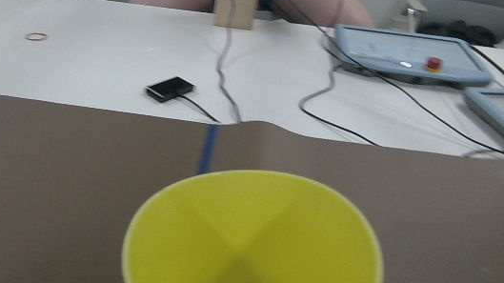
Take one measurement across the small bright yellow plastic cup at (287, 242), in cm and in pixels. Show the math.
Physical size ≈ 7.8 cm
Edges: (124, 242), (376, 242)
Size in pixels = 376 - 124 = 252 px
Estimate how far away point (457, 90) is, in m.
0.78
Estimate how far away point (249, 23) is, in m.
0.96
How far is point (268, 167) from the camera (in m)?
0.42
